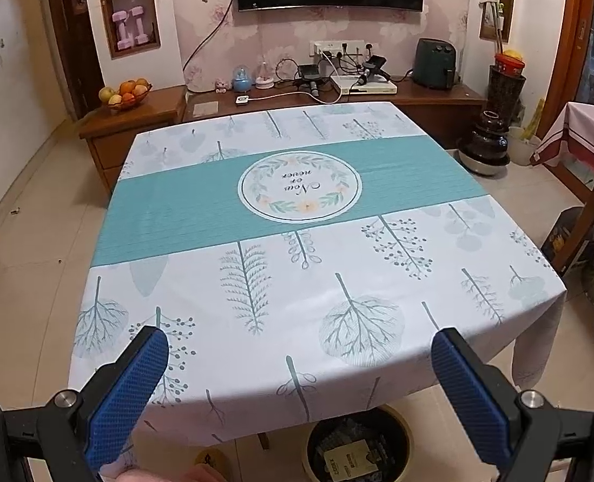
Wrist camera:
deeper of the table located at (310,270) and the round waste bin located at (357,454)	The round waste bin
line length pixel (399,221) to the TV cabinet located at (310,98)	1341 millimetres
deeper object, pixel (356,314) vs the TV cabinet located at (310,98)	The TV cabinet located at (310,98)
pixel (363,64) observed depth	1642 millimetres
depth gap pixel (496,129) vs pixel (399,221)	1144 millimetres
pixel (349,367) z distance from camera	329 millimetres
